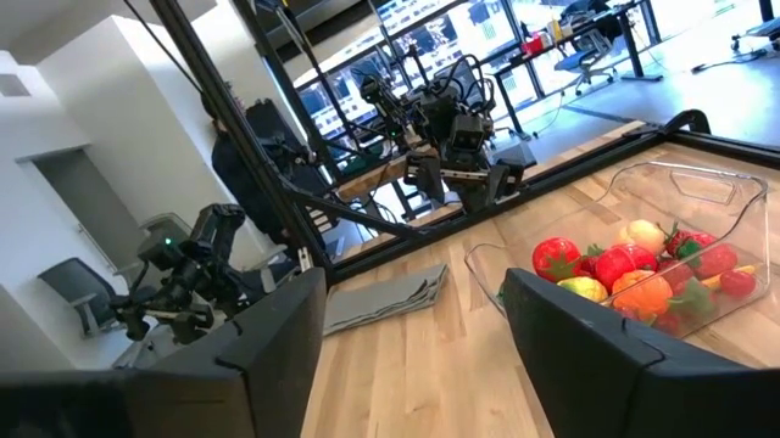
Depth-wise, along the approach, the round red fruit at pixel (737,281) lies in front of the fingers by 222 millimeters.
To center on the round red fruit at pixel (737,281), the arm must translate right.
The gap between the jaw tips and the red toy tomato at pixel (556,253) is about 400 millimeters.
